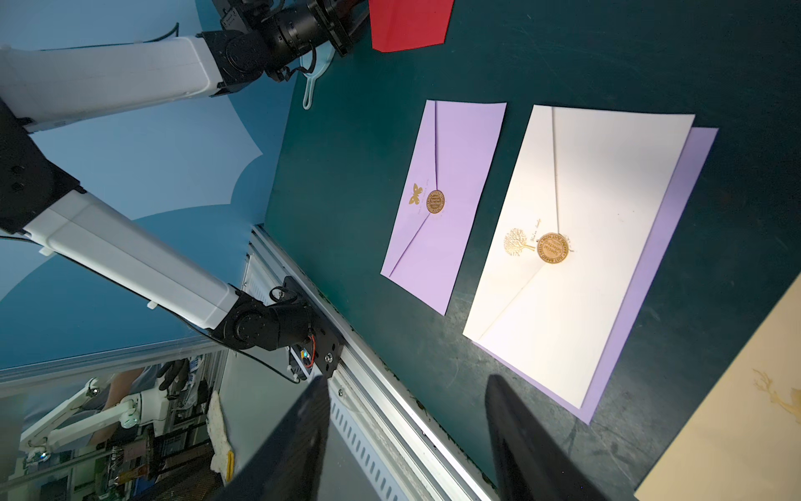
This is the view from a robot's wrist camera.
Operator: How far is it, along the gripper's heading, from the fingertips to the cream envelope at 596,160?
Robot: About 0.171 meters along the axis.
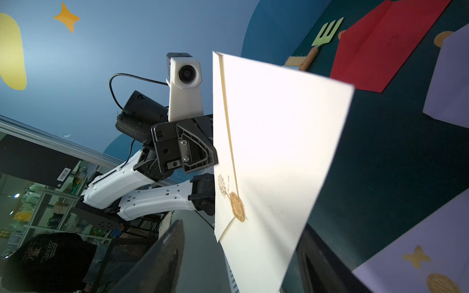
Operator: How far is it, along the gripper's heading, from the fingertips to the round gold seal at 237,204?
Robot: About 0.039 meters along the axis.
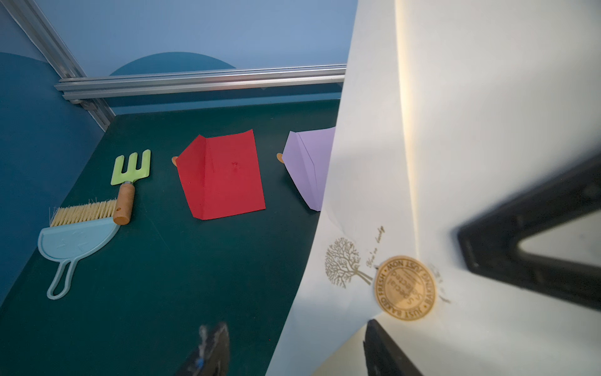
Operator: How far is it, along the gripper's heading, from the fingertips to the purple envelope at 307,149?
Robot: About 0.393 meters along the axis.
